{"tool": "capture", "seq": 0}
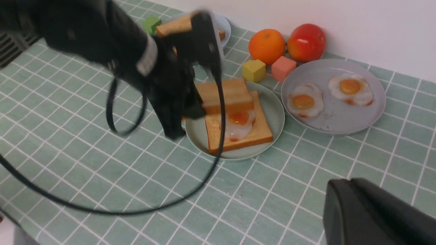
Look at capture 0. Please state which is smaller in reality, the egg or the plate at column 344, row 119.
The egg.
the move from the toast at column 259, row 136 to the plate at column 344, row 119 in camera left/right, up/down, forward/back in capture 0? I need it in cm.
15.7 centimeters right, 3.0 centimeters up and 2.4 centimeters forward.
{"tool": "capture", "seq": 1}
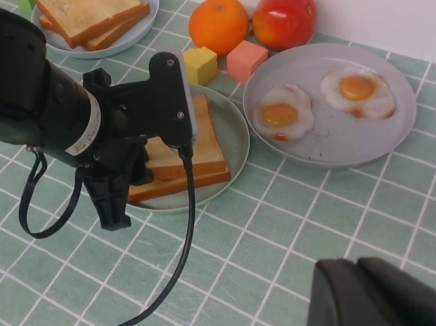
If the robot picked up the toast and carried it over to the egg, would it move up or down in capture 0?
Up.
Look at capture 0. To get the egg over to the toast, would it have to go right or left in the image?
Left.
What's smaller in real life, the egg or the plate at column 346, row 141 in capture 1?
The egg.
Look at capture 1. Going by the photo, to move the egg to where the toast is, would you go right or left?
Left.
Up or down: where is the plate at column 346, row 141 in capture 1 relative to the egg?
Down.
